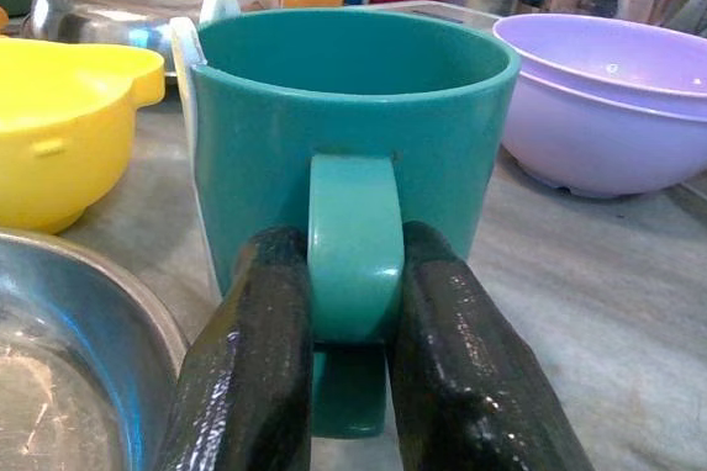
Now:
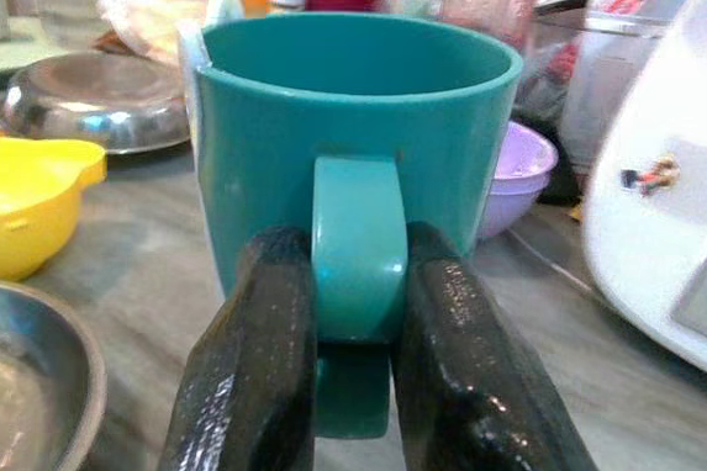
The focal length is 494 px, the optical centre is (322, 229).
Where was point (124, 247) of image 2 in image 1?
[189, 192]
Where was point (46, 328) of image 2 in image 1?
[96, 307]
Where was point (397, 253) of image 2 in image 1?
moved
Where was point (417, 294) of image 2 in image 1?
on the gripper
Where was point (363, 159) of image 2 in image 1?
moved
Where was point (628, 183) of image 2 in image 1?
out of view
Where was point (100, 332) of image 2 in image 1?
[171, 310]
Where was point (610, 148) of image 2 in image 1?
out of view
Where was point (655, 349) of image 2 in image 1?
out of view
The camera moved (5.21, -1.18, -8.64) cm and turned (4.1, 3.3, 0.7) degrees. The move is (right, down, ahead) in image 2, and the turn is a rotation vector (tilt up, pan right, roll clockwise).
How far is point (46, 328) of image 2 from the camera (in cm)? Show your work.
Same point in image 1: (96, 307)
Lens distortion: small
Corrected for the turn = (96, 307) rotated by (-4.1, -3.3, -0.7) degrees = (58, 350)
Disparity in y = 350 - 328 = 22 px
Pixels from centre = 350 - 229 = 121 px
Depth = (focal length * move down - pixels from centre * move ahead) / disparity = (494 * (-1.18) - 121 * (-8.64)) / 22 = (-582.92 - (-1045.44)) / 22 = 462.52 / 22 = 21.0 cm
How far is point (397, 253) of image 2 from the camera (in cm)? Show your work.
Same point in image 1: it moved, so can't triangulate
Depth ≈ 7.5 cm
